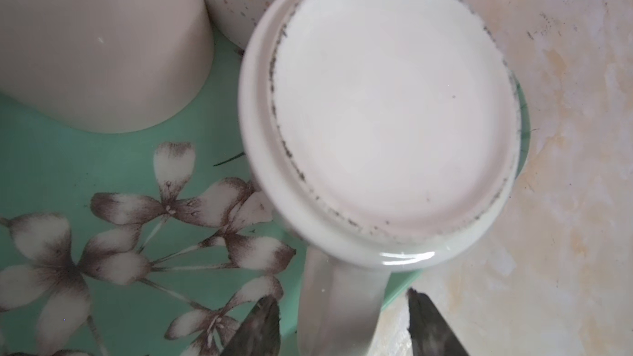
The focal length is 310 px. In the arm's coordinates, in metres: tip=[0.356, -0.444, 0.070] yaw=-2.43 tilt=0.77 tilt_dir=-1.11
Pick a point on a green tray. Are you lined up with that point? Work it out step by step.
Green tray: at (39, 160)
Where the gripper would land if lowered straight down: (340, 317)
Gap right in the picture: about -0.117 m
Gap up in the picture: about 0.052 m
Picture right, in the arm's axes = (cos(yaw), sin(yaw)) = (cos(-2.43), sin(-2.43)) = (-0.757, -0.653)
Picture up, in the arm's axes = (-sin(yaw), cos(yaw)) = (0.653, -0.757)
Move = gap right * picture right + gap up * picture up = -0.117 * (-0.757, -0.653) + 0.052 * (0.653, -0.757) = (0.123, 0.037) m
Goal = tip + move = (0.356, -0.444) + (0.123, 0.037) = (0.479, -0.407) m
Length of the move = sqrt(0.123^2 + 0.037^2) = 0.128 m
Lined up (within 0.02 m)? 0.128 >= 0.02, so no
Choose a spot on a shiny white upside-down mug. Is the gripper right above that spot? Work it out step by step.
Shiny white upside-down mug: at (376, 107)
Where the gripper would land if lowered straight down: (340, 317)
Gap right in the picture: about 0.003 m
Gap up in the picture: about 0.054 m
Picture right, in the arm's axes = (cos(yaw), sin(yaw)) = (cos(-2.43), sin(-2.43)) = (-0.757, -0.653)
Picture up, in the arm's axes = (-sin(yaw), cos(yaw)) = (0.653, -0.757)
Move = gap right * picture right + gap up * picture up = 0.003 * (-0.757, -0.653) + 0.054 * (0.653, -0.757) = (0.033, -0.043) m
Goal = tip + move = (0.356, -0.444) + (0.033, -0.043) = (0.389, -0.487) m
Length of the move = sqrt(0.033^2 + (-0.043)^2) = 0.054 m
Lined up (within 0.02 m)? 0.054 >= 0.02, so no
